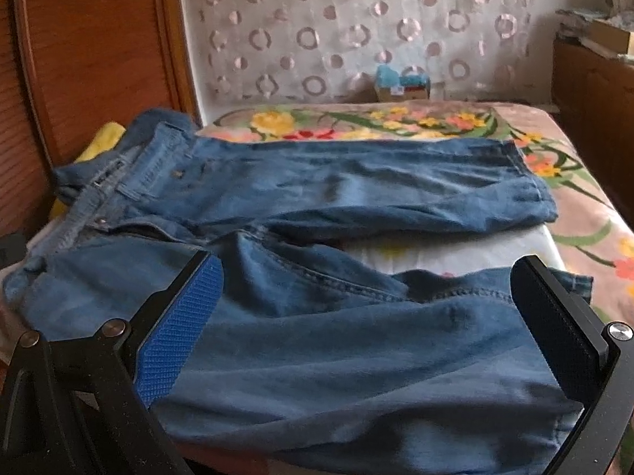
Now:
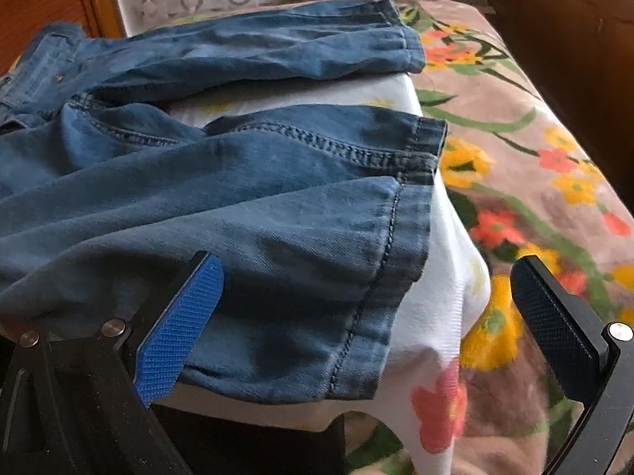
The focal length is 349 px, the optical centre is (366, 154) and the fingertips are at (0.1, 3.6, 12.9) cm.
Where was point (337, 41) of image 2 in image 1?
[488, 194]
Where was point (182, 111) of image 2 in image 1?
[359, 251]
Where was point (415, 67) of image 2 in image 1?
[552, 219]
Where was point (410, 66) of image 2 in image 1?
[549, 218]
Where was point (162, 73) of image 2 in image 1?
[343, 218]
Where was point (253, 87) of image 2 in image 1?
[427, 236]
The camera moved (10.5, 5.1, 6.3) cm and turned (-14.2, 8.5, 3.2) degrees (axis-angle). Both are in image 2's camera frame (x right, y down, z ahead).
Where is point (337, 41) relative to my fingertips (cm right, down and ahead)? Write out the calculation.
Same point in image 1: (488, 194)
Lens distortion: too large to triangulate
Estimated depth ≈ 31.1 cm
Right of the camera ≈ -2.7 cm
Down from the camera ≈ -10.4 cm
From the fingertips = (right, down, depth) - fingertips = (-2.7, -10.4, 31.1) - (0.1, 3.6, 12.9) = (-2.8, -14.0, 18.2) cm
Between the fingers? no
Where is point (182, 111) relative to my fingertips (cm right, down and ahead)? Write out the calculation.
Same point in image 1: (359, 251)
Lens distortion: too large to triangulate
Estimated depth ≈ 26.9 cm
Right of the camera ≈ -15.8 cm
Down from the camera ≈ -3.7 cm
From the fingertips = (right, down, depth) - fingertips = (-15.8, -3.7, 26.9) - (0.1, 3.6, 12.9) = (-15.9, -7.3, 14.0) cm
Between the fingers? no
